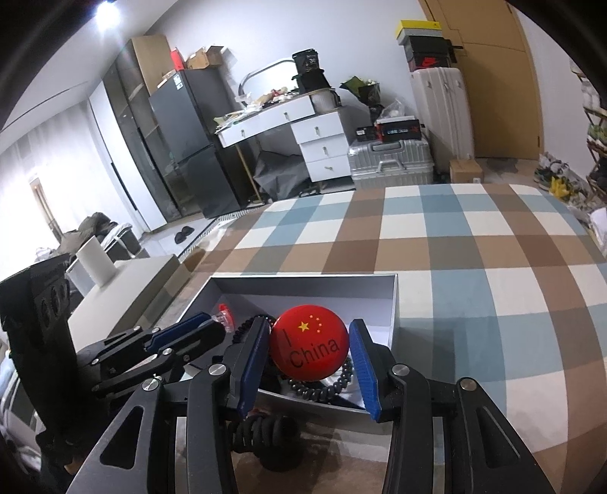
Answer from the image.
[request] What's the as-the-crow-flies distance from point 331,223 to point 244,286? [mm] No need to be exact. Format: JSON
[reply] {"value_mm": 200}
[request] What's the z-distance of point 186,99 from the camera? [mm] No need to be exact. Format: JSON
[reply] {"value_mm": 1324}
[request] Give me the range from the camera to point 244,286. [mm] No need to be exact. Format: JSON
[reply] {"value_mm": 218}
